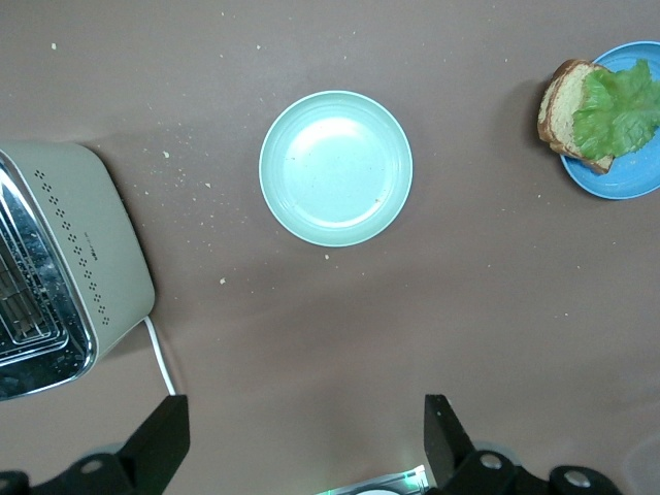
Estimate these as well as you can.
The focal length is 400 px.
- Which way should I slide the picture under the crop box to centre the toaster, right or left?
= right
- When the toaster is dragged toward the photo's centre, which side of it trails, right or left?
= left
